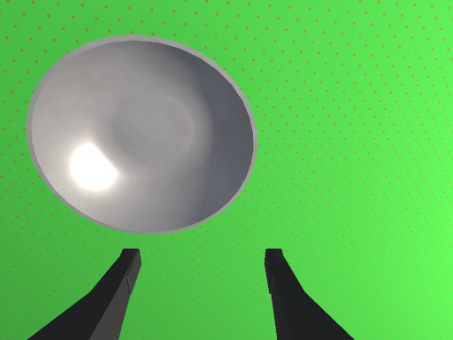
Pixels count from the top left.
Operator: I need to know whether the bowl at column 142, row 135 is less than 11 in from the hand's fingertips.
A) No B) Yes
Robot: B) Yes
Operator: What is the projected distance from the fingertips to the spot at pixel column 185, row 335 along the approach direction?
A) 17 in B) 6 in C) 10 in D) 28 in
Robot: B) 6 in
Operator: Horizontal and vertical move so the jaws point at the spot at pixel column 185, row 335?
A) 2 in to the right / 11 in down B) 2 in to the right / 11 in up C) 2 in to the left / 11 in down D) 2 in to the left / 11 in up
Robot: C) 2 in to the left / 11 in down
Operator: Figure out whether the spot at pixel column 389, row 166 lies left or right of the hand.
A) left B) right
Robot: B) right
